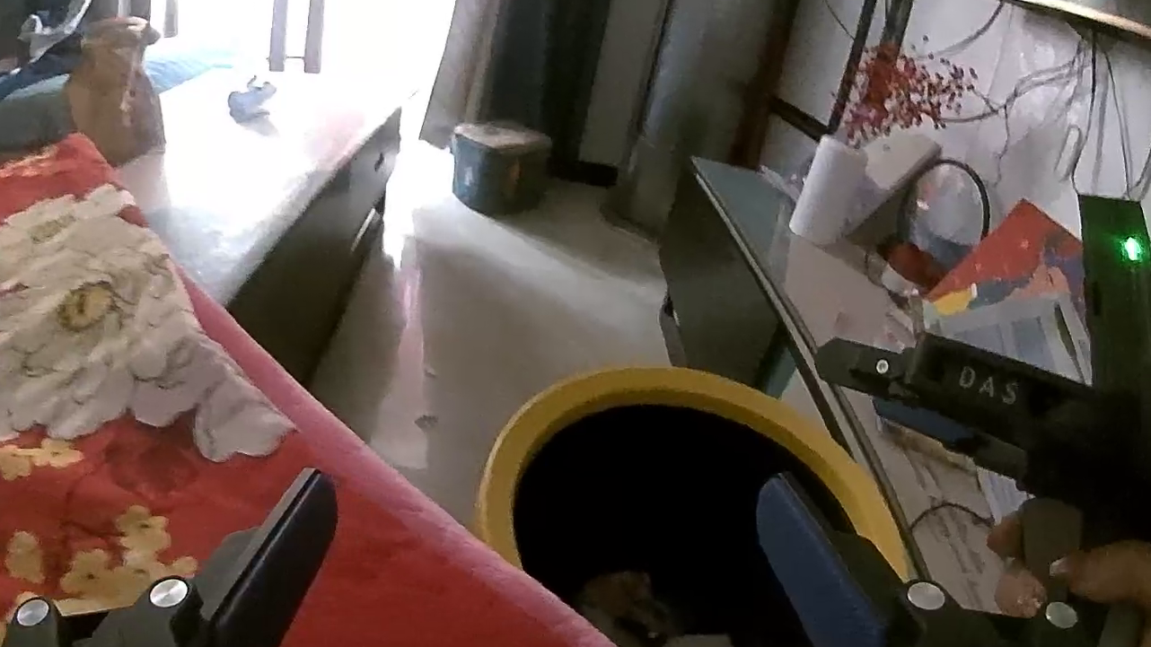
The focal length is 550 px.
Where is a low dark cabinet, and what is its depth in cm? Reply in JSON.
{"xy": [302, 172], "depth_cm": 80.3}
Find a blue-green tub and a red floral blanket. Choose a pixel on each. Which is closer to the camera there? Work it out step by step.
Blue-green tub: pixel (499, 163), depth ≈ 166.4 cm
Red floral blanket: pixel (104, 325), depth ≈ 22.1 cm
Comparison: 22.1 < 166.4
Closer: red floral blanket
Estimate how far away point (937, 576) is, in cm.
35.6
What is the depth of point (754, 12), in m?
1.438
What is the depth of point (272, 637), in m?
0.072
